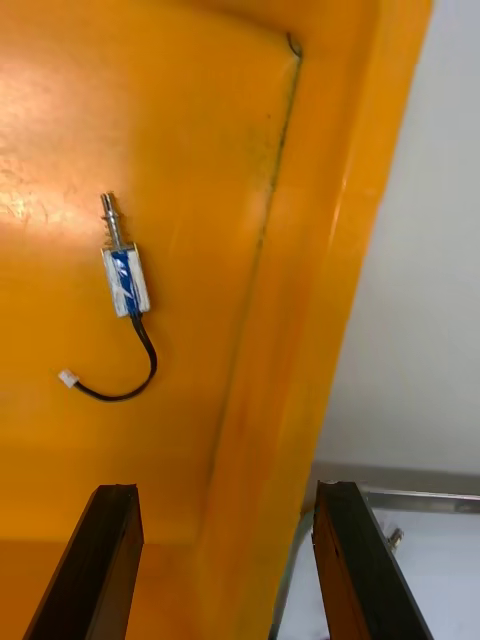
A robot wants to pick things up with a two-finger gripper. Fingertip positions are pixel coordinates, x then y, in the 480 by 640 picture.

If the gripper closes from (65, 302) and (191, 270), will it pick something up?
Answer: Yes

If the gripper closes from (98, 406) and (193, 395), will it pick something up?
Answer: No

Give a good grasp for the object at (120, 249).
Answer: [[91, 301], [171, 285]]

